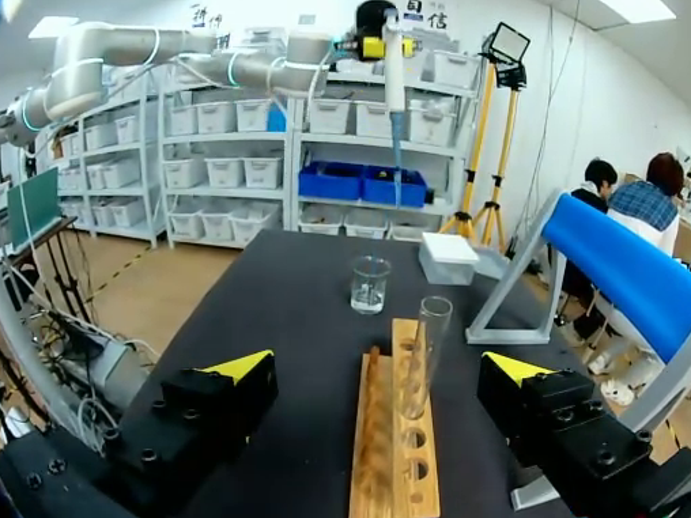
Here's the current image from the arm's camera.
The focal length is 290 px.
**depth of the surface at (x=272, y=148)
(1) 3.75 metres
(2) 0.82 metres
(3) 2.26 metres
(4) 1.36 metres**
(3) 2.26 metres

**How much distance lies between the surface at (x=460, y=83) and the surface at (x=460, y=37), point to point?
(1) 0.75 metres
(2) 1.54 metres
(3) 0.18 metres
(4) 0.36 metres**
(1) 0.75 metres

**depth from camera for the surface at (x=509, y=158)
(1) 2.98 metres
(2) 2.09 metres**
(2) 2.09 metres

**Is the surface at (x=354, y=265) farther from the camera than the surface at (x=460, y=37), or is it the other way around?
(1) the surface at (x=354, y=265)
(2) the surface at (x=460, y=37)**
(2) the surface at (x=460, y=37)

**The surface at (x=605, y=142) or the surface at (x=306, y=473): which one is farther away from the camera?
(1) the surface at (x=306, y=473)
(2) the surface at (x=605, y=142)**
(2) the surface at (x=605, y=142)

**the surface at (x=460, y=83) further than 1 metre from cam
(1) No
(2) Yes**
(2) Yes

